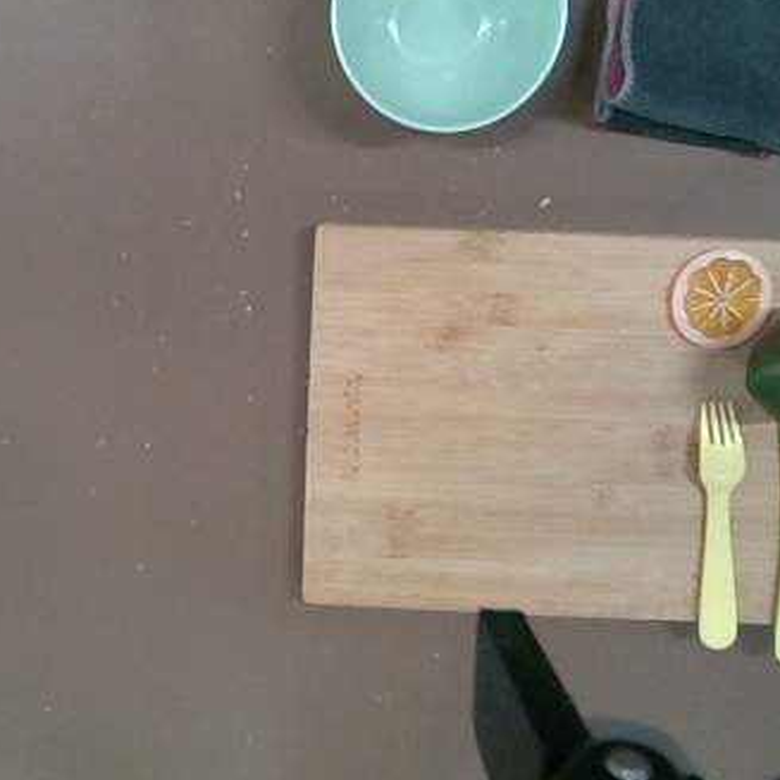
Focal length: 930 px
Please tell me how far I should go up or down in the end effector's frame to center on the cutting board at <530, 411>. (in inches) You'd move 2.1in down.
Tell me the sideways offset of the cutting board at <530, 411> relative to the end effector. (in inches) Approximately 6.6in to the right.
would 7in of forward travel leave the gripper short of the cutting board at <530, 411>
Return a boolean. True
